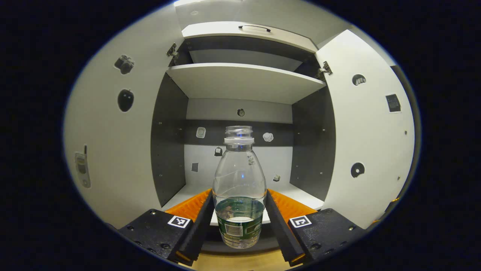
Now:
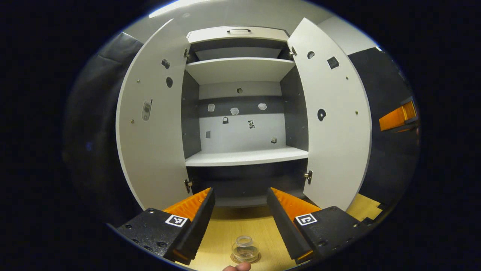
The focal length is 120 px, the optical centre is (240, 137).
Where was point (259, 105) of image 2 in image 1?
[264, 135]
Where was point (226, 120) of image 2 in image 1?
[219, 152]
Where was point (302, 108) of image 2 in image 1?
[324, 148]
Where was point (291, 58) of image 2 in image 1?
[319, 76]
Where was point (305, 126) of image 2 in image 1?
[325, 173]
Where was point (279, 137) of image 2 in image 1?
[283, 175]
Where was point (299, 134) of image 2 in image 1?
[312, 179]
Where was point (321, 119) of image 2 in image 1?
[355, 175]
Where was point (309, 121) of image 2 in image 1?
[336, 173]
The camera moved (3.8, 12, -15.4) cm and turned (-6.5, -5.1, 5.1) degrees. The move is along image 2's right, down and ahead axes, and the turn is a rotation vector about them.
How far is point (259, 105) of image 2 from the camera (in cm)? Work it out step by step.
In image 1: (264, 135)
Lens distortion: too large to triangulate
Depth by eye ~ 63.9 cm
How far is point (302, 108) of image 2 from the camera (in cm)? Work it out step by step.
In image 1: (324, 148)
Lens distortion: too large to triangulate
Depth by eye ~ 43.6 cm
